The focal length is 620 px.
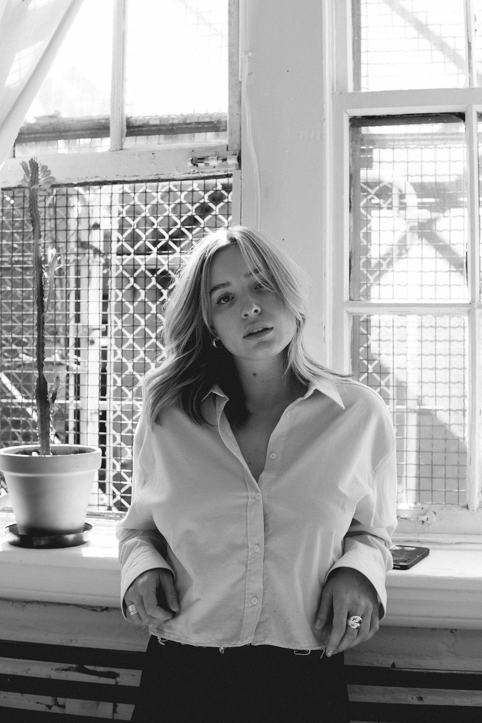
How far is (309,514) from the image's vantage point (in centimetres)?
109

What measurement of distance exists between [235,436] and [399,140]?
972mm

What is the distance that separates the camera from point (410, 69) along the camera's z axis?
1.68 m

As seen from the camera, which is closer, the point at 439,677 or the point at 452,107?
the point at 439,677

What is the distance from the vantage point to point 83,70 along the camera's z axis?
6.07 feet

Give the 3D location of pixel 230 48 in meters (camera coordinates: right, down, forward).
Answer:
(-0.03, -0.88, 1.75)

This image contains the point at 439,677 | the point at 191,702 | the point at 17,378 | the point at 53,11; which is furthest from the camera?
the point at 17,378

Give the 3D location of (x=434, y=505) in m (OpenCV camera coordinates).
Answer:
(0.51, 0.38, 1.63)

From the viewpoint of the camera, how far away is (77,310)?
6.12ft

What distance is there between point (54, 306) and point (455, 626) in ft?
4.47

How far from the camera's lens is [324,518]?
1.09 meters

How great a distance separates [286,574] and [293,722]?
248 mm

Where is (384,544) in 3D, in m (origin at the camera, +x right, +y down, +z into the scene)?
(0.27, 0.35, 1.18)

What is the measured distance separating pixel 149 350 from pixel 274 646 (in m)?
1.02

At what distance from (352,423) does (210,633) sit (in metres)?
0.45

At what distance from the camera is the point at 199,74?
1787mm

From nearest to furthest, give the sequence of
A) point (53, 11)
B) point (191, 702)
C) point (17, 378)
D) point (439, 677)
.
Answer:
point (191, 702) < point (439, 677) < point (53, 11) < point (17, 378)

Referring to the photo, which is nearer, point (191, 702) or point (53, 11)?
point (191, 702)

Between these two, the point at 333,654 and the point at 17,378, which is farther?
the point at 17,378

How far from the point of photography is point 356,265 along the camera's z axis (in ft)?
5.53

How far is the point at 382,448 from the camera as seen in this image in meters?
1.19

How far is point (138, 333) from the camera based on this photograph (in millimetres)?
1900

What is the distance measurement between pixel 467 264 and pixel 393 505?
733mm
